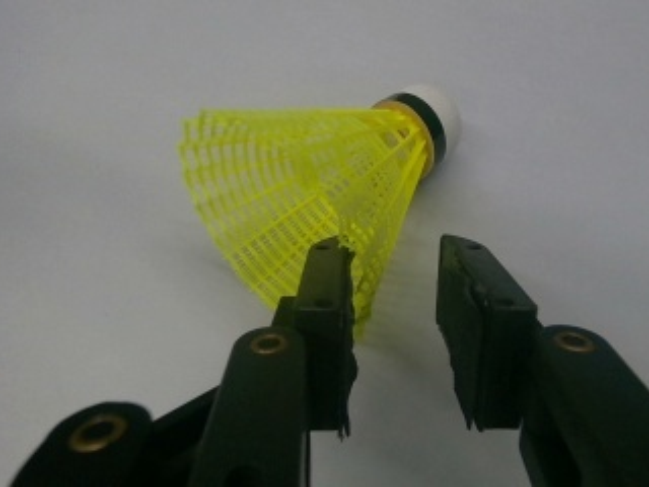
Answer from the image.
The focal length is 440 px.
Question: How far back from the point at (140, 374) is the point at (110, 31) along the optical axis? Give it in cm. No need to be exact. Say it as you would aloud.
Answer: Seven centimetres

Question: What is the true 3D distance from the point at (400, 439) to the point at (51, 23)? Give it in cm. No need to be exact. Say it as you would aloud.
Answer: Twenty-two centimetres

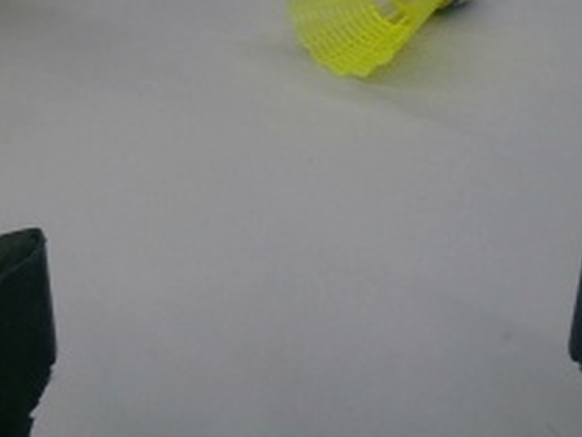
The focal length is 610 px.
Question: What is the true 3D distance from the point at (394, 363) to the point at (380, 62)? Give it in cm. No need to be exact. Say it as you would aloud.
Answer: Twelve centimetres

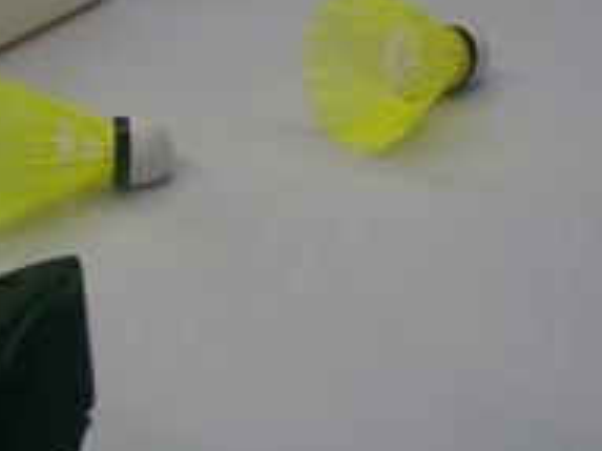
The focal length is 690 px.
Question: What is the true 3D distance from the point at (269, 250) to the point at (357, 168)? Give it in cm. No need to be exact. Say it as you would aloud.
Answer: Six centimetres

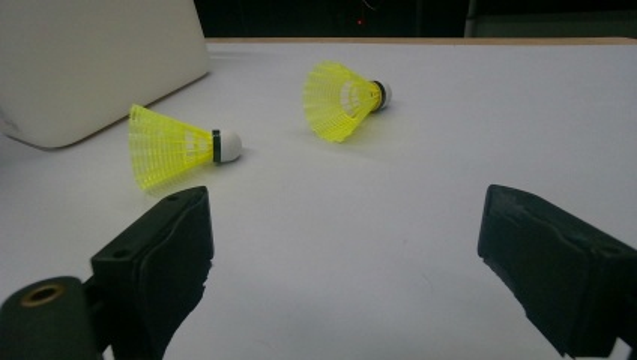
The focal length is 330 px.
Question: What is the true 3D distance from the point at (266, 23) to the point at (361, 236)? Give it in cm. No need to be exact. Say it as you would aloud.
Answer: One hundred eighty-two centimetres

